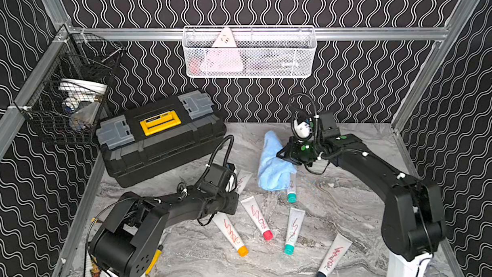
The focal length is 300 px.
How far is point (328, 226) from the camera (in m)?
0.953
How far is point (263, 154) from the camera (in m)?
0.969
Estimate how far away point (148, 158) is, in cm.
97.5
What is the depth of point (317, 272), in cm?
84.4
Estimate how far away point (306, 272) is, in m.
0.863
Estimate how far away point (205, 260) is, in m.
0.883
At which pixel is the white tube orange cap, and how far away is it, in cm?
(222, 220), 94.7 cm
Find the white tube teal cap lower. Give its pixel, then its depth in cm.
(295, 218), 95.3 cm
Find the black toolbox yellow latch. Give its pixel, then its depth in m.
(161, 137), 0.963 m
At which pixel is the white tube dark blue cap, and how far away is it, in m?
(342, 244), 0.912 m
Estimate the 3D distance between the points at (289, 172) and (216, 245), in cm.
31.2
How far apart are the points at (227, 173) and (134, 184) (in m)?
0.423
